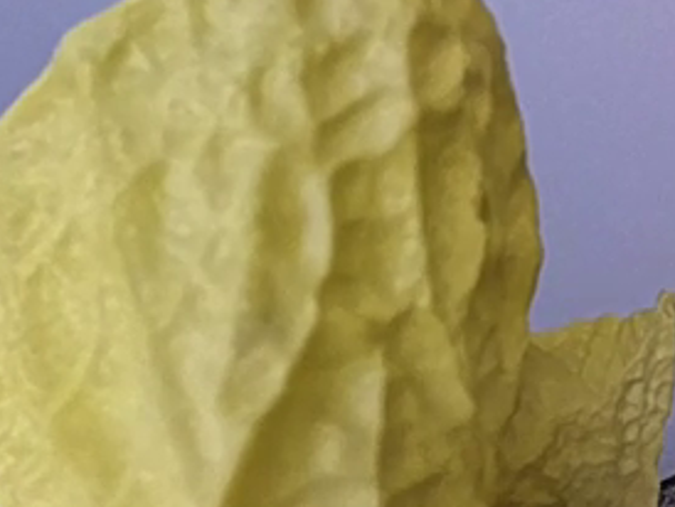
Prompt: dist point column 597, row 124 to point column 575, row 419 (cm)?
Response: 50.9

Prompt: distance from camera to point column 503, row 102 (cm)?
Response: 6.3

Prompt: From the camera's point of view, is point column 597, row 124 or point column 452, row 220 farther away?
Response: point column 597, row 124

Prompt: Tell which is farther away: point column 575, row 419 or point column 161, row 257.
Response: point column 575, row 419

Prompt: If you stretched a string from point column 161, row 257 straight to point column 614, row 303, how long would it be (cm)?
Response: 60.1

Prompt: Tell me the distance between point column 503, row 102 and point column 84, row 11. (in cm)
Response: 64.4

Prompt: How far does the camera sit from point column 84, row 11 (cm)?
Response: 64.0

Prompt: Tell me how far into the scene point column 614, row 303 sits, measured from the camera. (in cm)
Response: 61.1

